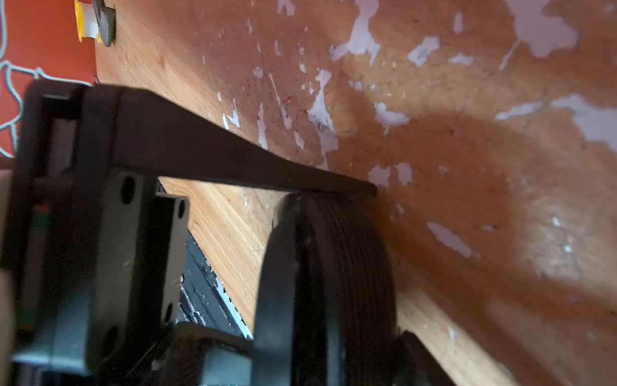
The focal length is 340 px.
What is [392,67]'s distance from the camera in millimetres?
109

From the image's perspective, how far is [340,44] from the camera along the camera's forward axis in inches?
4.91

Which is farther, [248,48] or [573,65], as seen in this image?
[248,48]

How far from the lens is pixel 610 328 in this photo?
3.18 inches

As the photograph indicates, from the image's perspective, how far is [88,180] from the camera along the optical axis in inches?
3.41

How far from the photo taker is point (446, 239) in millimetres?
108

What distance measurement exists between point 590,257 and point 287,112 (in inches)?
4.64

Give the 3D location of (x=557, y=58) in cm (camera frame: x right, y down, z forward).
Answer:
(5.6, -2.8, 7.6)

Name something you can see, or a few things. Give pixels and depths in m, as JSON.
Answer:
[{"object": "black mouse", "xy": [322, 320], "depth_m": 0.084}]

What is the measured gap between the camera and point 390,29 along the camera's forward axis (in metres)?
0.107

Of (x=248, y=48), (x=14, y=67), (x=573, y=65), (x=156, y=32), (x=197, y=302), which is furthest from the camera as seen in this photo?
(x=14, y=67)

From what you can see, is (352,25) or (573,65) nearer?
(573,65)

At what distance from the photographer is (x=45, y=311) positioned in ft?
0.291

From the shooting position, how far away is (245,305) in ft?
0.758

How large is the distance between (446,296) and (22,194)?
0.405 ft

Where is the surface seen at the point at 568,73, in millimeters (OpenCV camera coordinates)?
(58, -25, 75)

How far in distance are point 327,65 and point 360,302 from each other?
0.085 metres

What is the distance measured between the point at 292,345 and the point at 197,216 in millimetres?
213
